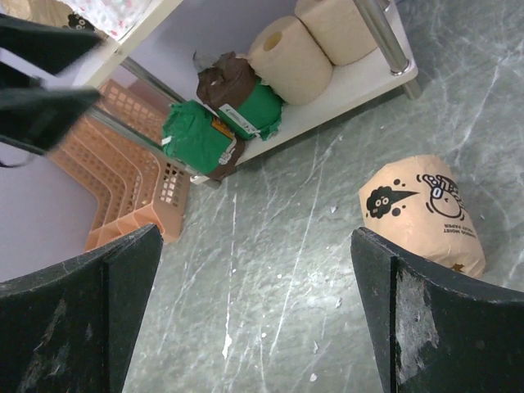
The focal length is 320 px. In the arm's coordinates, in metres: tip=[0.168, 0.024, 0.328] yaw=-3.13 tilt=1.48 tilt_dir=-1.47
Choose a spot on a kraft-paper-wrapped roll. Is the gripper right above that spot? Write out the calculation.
Kraft-paper-wrapped roll: pixel (286, 57)
Spot straight below the gripper: (451, 327)
Gap right in the image ≈ -0.093 m
Gap up in the image ≈ 0.390 m
Image right, in the arm's axes = (cos(yaw), sin(yaw)) = (cos(-3.13), sin(-3.13)) = (-1.000, -0.012)
Image up, in the arm's axes = (-sin(yaw), cos(yaw)) = (0.012, -1.000)
Move = gap right * image right + gap up * image up = -0.093 * (-1.000, -0.012) + 0.390 * (0.012, -1.000) = (0.098, -0.389) m
Target = tip + move = (0.168, 0.024) + (0.098, -0.389) = (0.266, -0.365) m
Distance to move = sqrt(0.098^2 + (-0.389)^2) = 0.401 m
Lined up (within 0.02 m)? 0.401 >= 0.02, so no
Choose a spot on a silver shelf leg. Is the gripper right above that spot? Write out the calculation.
Silver shelf leg: pixel (381, 33)
Spot straight below the gripper: (451, 327)
Gap right in the image ≈ 0.045 m, after correcting for the viewing angle (in raw pixels, the point is left of the landing spot)
Gap up in the image ≈ 0.340 m
Image right, in the arm's axes = (cos(yaw), sin(yaw)) = (cos(-3.13), sin(-3.13)) = (-1.000, -0.012)
Image up, in the arm's axes = (-sin(yaw), cos(yaw)) = (0.012, -1.000)
Move = gap right * image right + gap up * image up = 0.045 * (-1.000, -0.012) + 0.340 * (0.012, -1.000) = (-0.041, -0.341) m
Target = tip + move = (0.168, 0.024) + (-0.041, -0.341) = (0.127, -0.317) m
Distance to move = sqrt((-0.041)^2 + (-0.341)^2) = 0.343 m
Lined up (within 0.02 m)? 0.343 >= 0.02, so no
